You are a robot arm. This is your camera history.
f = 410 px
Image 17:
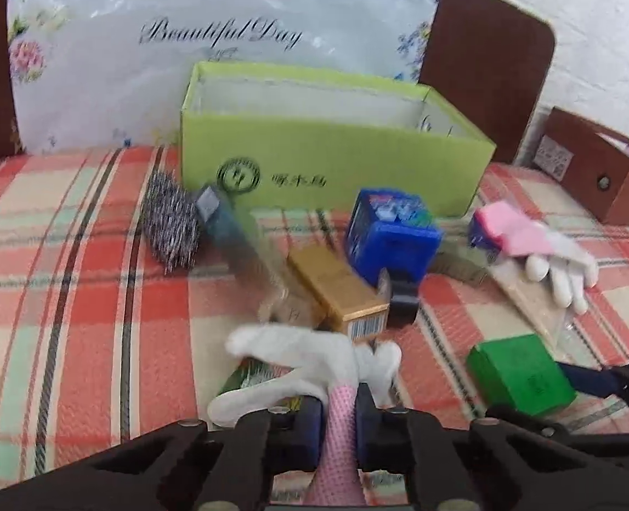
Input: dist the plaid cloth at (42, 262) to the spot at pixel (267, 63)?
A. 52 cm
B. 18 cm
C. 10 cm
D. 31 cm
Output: D
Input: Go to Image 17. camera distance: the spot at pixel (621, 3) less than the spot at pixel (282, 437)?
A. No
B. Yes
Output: A
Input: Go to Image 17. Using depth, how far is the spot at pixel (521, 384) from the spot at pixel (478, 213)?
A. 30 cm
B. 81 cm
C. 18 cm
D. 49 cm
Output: C
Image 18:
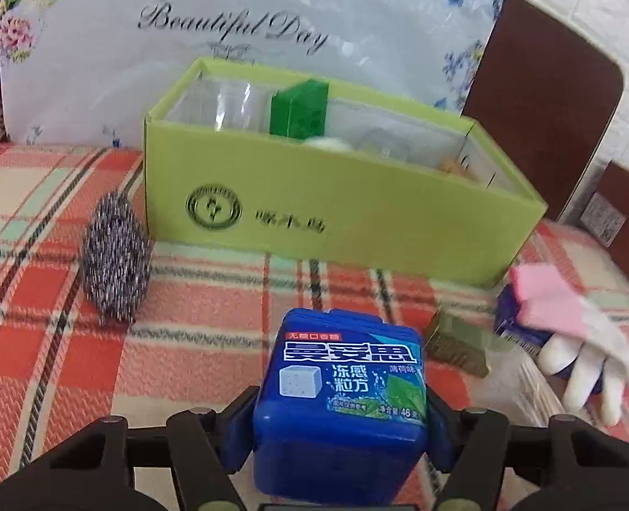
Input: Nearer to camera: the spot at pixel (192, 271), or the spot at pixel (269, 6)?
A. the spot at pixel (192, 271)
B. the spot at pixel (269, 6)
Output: A
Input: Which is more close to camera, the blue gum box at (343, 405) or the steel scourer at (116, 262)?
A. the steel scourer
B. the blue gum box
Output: B
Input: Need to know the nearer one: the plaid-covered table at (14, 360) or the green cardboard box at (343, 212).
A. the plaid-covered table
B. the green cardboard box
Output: A
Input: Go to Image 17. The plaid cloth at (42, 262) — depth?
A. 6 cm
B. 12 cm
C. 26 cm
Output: C
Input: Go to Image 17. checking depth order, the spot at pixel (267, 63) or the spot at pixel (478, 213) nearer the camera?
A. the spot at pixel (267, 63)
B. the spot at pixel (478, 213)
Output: B
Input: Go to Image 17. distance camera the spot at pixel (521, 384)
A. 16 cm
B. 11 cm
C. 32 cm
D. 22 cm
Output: D
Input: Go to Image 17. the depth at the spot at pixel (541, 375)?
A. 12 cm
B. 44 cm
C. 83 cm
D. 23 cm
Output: D
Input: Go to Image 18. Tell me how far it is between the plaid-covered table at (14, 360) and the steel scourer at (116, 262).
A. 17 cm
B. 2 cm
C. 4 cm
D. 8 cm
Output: D
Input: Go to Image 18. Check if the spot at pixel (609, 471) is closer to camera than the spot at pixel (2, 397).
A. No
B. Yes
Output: B
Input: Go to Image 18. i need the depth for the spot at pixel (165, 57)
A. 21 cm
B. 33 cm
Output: B
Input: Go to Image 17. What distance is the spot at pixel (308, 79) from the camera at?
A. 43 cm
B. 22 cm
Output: A
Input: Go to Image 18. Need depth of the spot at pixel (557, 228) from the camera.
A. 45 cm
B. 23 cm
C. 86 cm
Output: A
